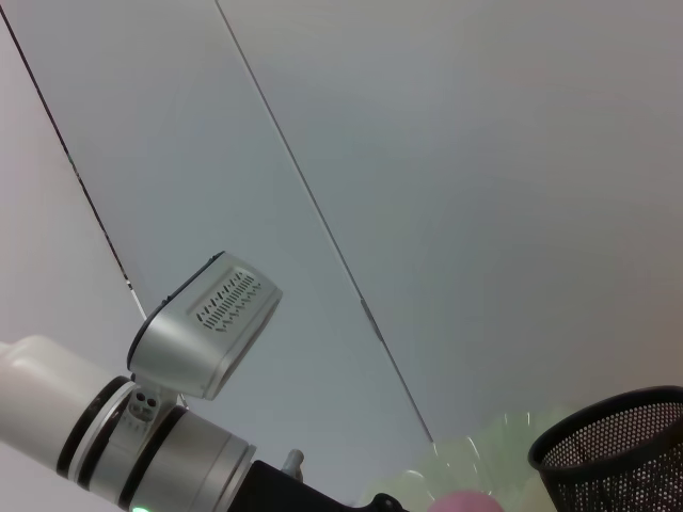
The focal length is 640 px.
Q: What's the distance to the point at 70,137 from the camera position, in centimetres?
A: Maybe 93.4 cm.
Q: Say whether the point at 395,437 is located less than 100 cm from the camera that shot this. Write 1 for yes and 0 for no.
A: 1
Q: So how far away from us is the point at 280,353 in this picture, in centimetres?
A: Estimated at 76.7 cm.
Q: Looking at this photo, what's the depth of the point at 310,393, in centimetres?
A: Looks like 75.2 cm.
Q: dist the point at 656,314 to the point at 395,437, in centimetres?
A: Estimated: 30.8 cm.
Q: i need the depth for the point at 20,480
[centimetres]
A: Estimated at 77.2 cm.
